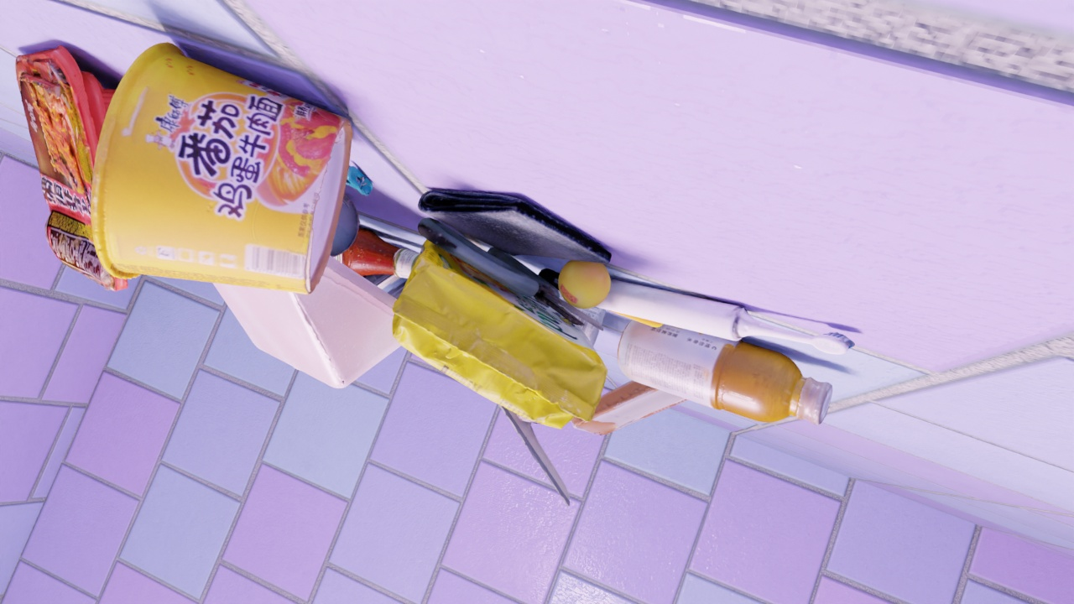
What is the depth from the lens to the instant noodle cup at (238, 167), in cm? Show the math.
Edges: (93, 167), (347, 167)
Actual span parallel to the image plane ≈ 14.9 cm
Span in the image = 347 - 93 = 254 px
Focal length ≈ 770 px
Depth = focal length · actual span / span in the image = 770 · 14.9 / 254 = 45.2 cm
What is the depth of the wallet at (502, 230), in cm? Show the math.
Edges: (429, 189), (608, 261)
Actual span parallel to the image plane ≈ 14.0 cm
Span in the image = √((608 - 429)² + (261 - 189)²) = 193 px
Depth = focal length · actual span / span in the image = 770 · 14.0 / 193 = 55.9 cm
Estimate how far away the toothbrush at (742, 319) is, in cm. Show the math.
Edges: (608, 293), (848, 348)
Actual span parallel to the image plane ≈ 18.5 cm
Span in the image = √((848 - 608)² + (348 - 293)²) = 246 px
Depth = focal length · actual span / span in the image = 770 · 18.5 / 246 = 57.9 cm
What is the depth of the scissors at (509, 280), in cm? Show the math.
Edges: (418, 225), (600, 326)
Actual span parallel to the image plane ≈ 16.9 cm
Span in the image = √((600 - 418)² + (326 - 225)²) = 208 px
Depth = focal length · actual span / span in the image = 770 · 16.9 / 208 = 62.6 cm
